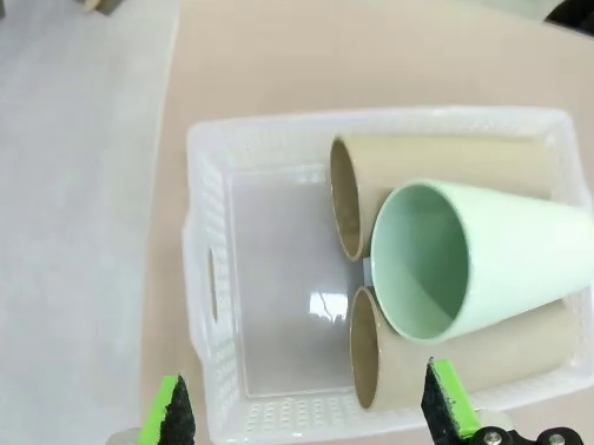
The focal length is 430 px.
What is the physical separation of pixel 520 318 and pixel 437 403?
0.600ft

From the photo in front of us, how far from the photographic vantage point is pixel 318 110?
34.9 cm

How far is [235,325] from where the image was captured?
327 mm

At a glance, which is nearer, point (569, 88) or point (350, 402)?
point (350, 402)

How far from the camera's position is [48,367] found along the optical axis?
1.11 meters

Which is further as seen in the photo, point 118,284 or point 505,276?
point 118,284

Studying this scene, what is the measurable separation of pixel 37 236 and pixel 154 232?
3.569ft

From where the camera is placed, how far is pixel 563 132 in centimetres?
29.5

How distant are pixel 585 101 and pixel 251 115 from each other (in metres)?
0.33

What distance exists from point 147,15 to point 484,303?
1.45 metres

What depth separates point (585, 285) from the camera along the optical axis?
0.834 feet

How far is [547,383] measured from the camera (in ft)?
0.90

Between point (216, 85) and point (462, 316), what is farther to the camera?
point (216, 85)

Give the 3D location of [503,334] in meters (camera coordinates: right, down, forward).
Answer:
(0.138, 0.073, 0.254)

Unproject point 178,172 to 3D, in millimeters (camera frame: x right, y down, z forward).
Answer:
(-98, -42, 343)

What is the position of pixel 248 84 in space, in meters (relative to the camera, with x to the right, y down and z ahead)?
(-0.041, -0.119, 0.352)

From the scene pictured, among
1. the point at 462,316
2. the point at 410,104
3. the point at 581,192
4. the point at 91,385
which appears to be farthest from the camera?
the point at 91,385

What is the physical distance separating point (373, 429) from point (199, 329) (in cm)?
12.8

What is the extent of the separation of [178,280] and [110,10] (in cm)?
136.7

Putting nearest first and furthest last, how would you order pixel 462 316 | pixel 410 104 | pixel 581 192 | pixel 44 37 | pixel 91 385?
pixel 462 316 → pixel 581 192 → pixel 410 104 → pixel 91 385 → pixel 44 37

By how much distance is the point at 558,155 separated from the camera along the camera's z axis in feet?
0.97

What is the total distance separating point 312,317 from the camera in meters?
0.33

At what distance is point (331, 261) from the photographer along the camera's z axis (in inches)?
13.21
